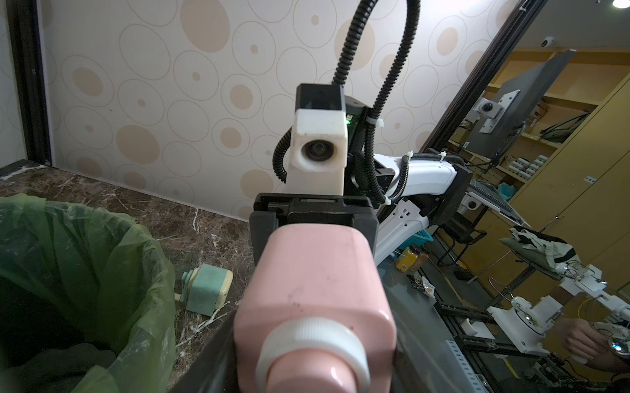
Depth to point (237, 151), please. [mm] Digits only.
656
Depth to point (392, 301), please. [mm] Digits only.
700
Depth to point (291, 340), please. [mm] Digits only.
67
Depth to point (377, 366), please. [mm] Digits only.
74
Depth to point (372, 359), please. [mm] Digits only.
74
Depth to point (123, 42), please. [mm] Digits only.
500
